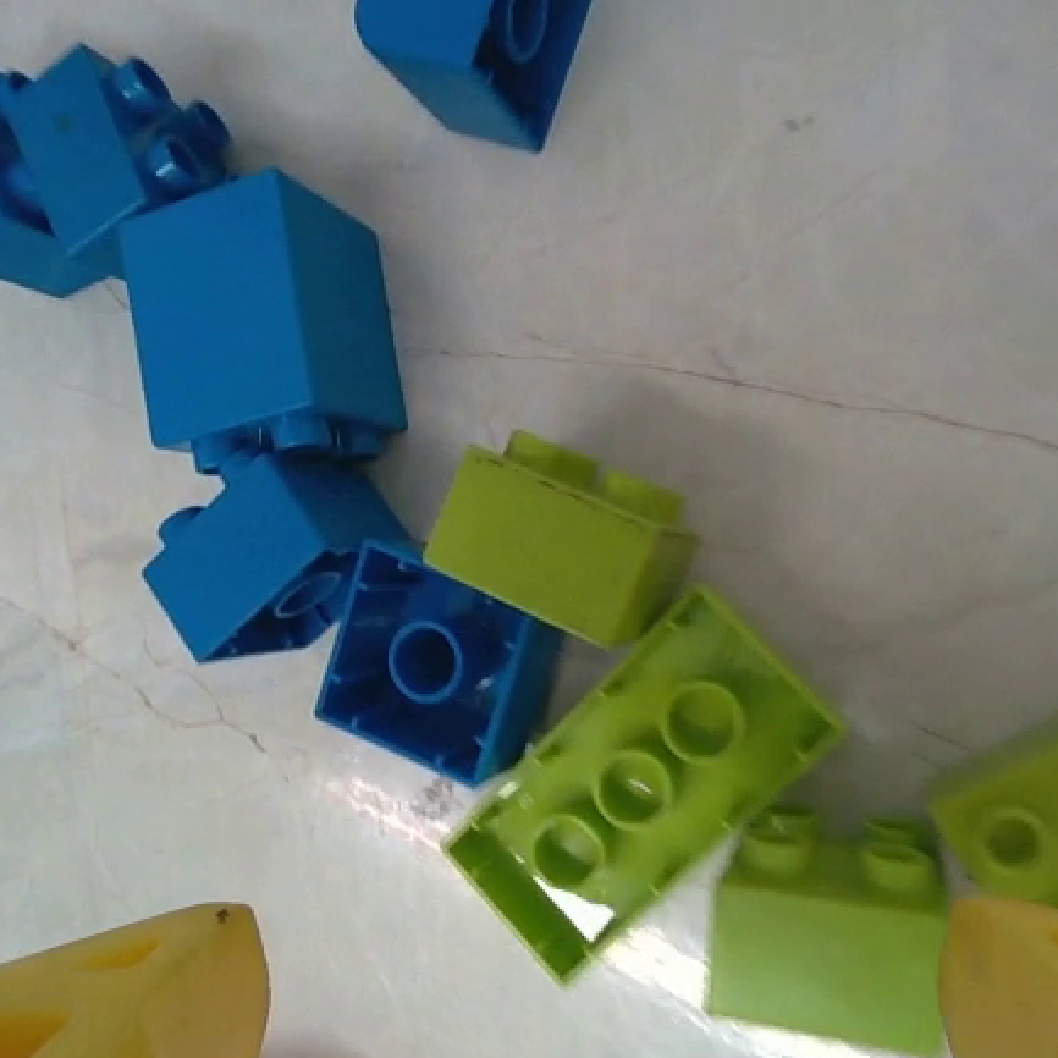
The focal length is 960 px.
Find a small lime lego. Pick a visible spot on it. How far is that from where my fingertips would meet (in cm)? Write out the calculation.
Where the fingertips would meet: pixel (600, 952), depth ≈ 9.3 cm
Small lime lego: pixel (829, 934), depth ≈ 12.7 cm
Forward = object depth − fingertip depth = 12.7 − 9.3 = 3.4 cm
Right of the fingertips ≈ 3.1 cm
Down from the fingertips ≈ 1.1 cm
Total distance = √(forward² + right² + down²) = √(3.4² + 3.1² + 1.1²) = 4.7 cm
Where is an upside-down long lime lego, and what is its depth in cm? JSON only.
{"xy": [646, 783], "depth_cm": 15.8}
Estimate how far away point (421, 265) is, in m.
0.176
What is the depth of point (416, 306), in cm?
17.7
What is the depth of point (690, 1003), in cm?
16.4
